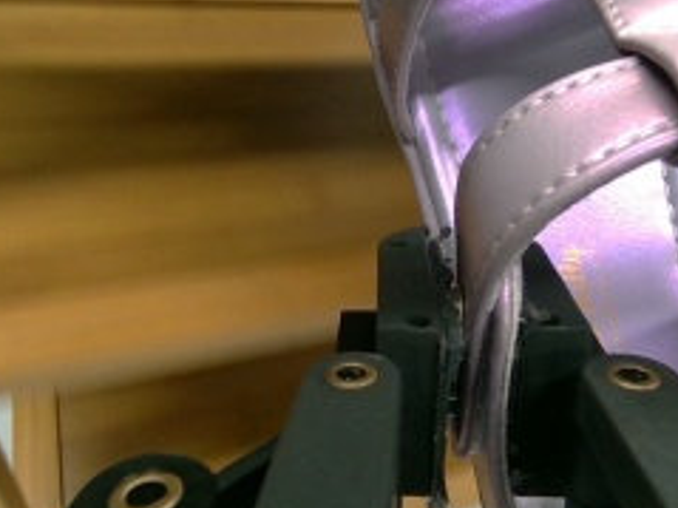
Estimate the camera's range to the shiny lilac strapped sandal near <597, 123>. (Unit: centimetres) Just the number. 6.9
Taking the spot at pixel <611, 80> as the closer one, how much farther is the spot at pixel <12, 180>, in centimetres? Just the number. 11.6
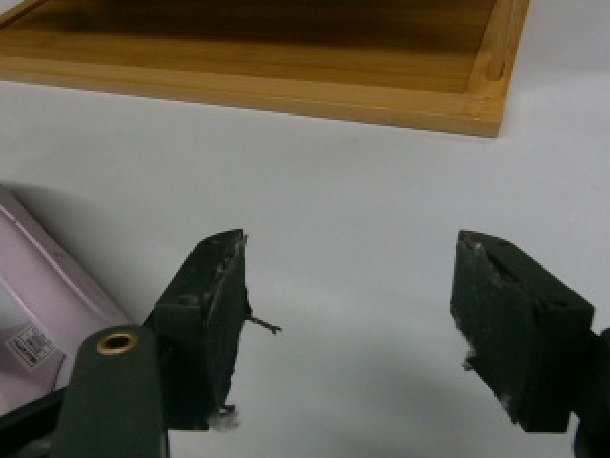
Estimate the camera's range to the spot at pixel <432, 102>. (Unit: centimetres) Just the number. 22.3
Taking the spot at pixel <485, 276> as the closer one, how much farther is the spot at pixel <420, 456>, in centimetres? Just the number. 4.6
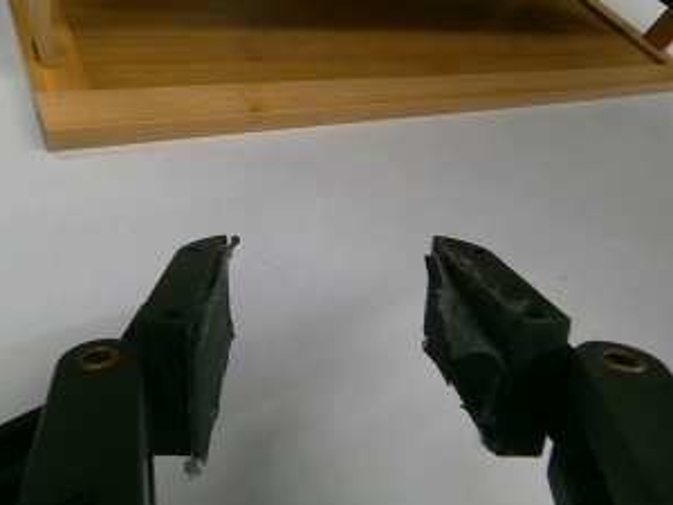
Estimate the camera's range to the bottom shelf near <319, 37>. (Unit: centimetres) Just the number. 25.7
Taking the spot at pixel <270, 81> as the closer one, how much farther is the spot at pixel <400, 3>, in centimetres? Just the number. 10.1
